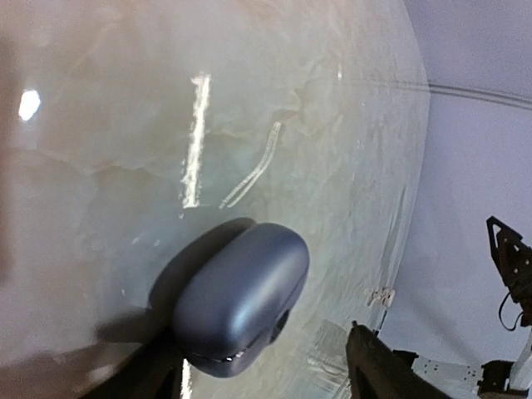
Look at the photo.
### What's the move from fingertips to the glossy black rounded charging case at (233,307), per gripper axis?
Left by 0.3 inches, up by 1.0 inches, back by 0.3 inches.

